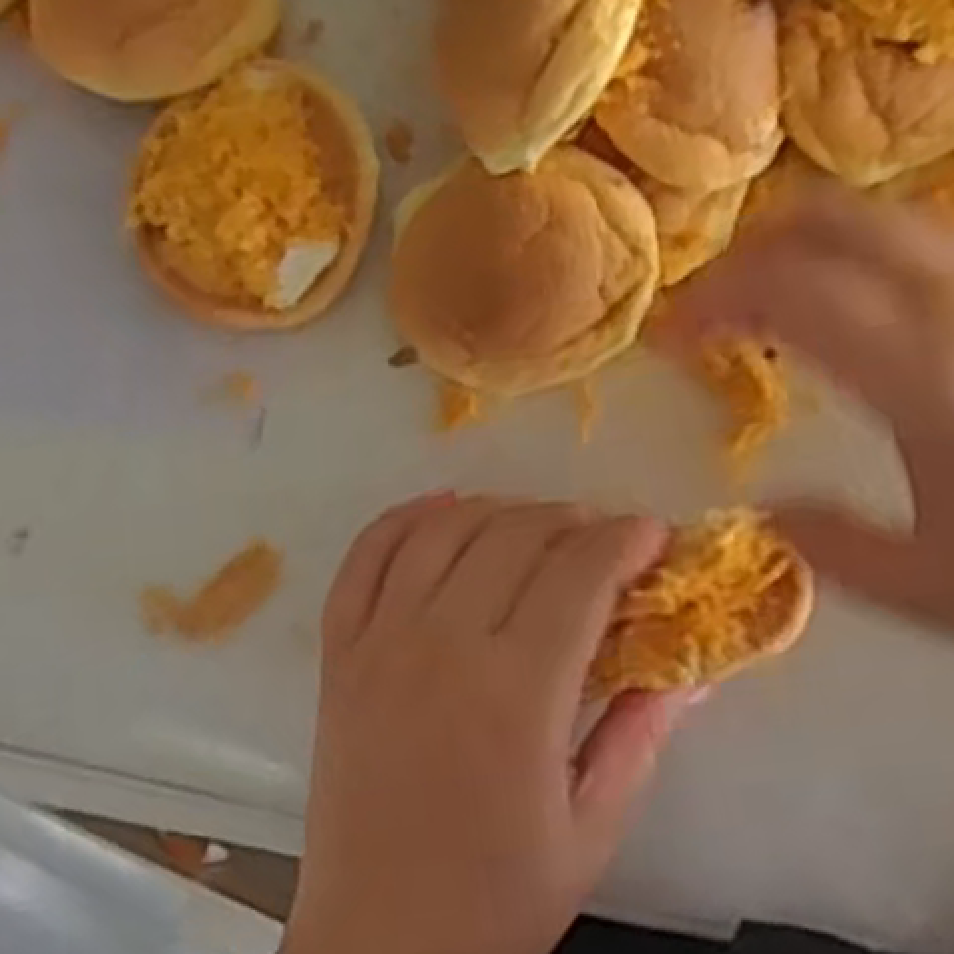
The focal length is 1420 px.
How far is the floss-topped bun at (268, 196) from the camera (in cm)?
44.2
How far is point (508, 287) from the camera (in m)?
0.405
